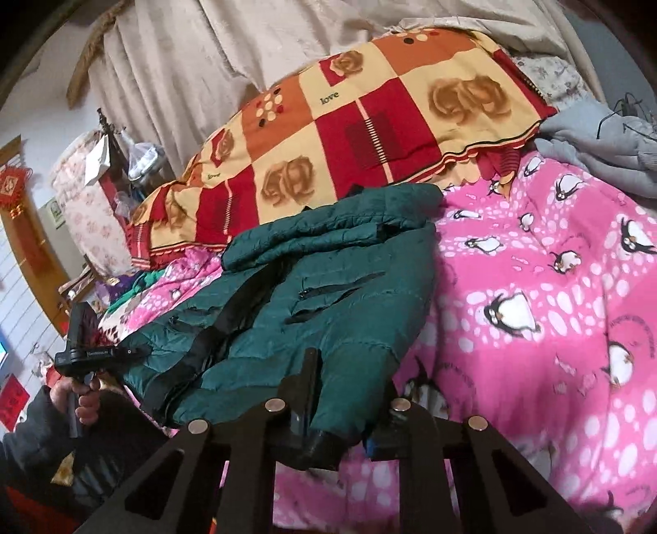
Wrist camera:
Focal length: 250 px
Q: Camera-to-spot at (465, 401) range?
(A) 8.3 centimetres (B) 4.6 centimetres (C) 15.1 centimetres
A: C
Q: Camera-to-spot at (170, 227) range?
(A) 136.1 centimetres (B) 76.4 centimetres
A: B
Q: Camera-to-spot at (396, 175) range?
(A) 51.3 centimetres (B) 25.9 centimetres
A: A
